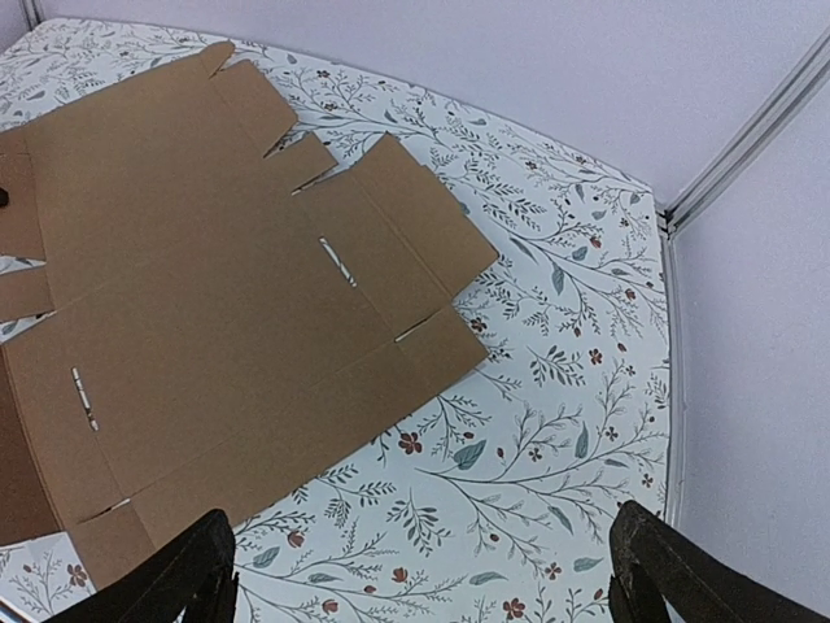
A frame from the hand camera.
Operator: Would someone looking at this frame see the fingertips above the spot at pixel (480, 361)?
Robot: No.
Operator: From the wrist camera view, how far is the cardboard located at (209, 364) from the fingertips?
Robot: I'd put it at 11.3 inches.
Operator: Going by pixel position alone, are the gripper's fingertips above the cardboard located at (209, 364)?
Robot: No.
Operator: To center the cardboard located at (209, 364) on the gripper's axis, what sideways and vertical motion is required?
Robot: It's 6.5 inches left and 3.5 inches down.
